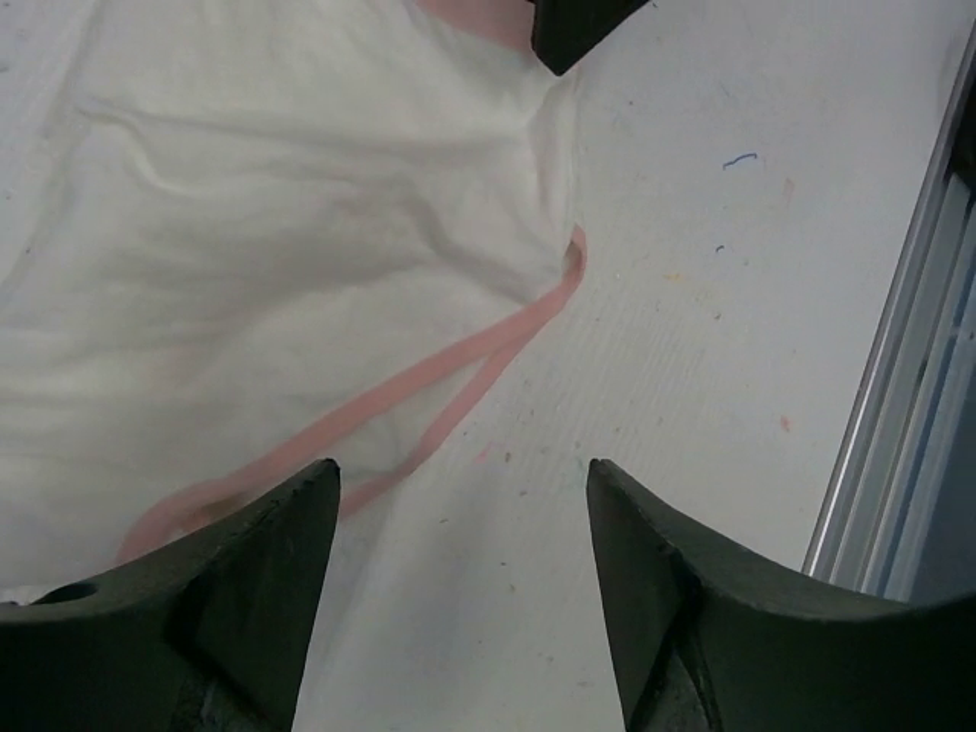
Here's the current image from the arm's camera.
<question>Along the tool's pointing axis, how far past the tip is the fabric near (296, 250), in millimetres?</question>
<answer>71 mm.</answer>
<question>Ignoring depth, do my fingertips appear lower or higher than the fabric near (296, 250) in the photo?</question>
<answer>Lower.</answer>
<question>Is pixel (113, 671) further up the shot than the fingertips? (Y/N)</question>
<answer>N.</answer>
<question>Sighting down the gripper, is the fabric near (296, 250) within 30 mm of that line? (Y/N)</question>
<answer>N.</answer>
